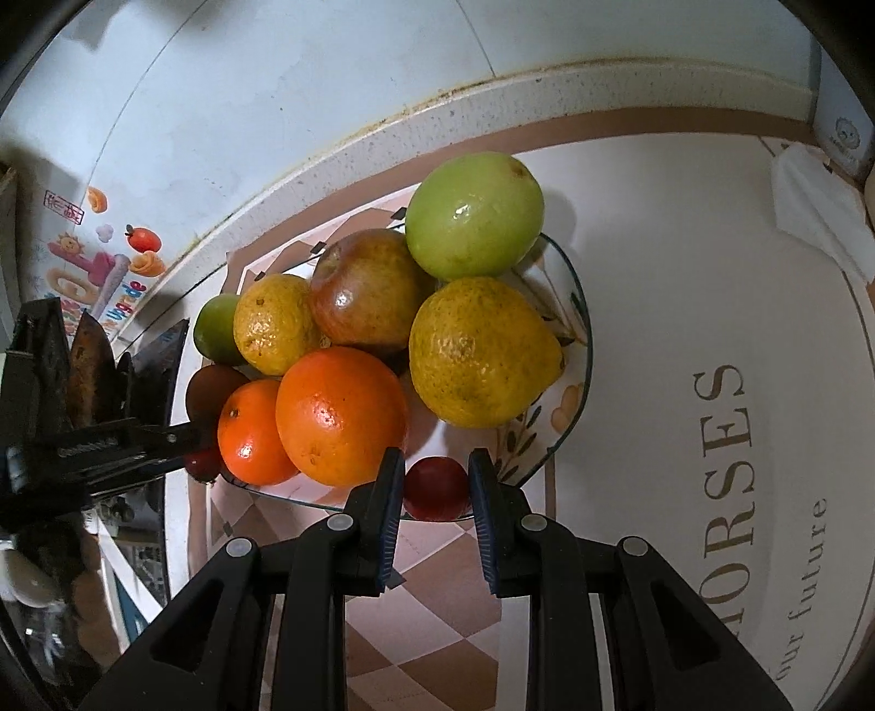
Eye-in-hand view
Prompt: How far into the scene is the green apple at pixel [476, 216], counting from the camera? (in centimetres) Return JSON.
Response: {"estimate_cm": 11.5}

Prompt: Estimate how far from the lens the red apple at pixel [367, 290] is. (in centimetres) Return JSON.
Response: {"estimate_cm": 14.0}

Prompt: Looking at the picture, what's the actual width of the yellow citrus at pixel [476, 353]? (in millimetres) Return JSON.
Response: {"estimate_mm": 52}

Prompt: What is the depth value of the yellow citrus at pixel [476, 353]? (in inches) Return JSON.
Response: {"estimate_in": 4.2}

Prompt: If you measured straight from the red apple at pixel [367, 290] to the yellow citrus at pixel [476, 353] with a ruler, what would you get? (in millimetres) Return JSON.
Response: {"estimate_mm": 60}

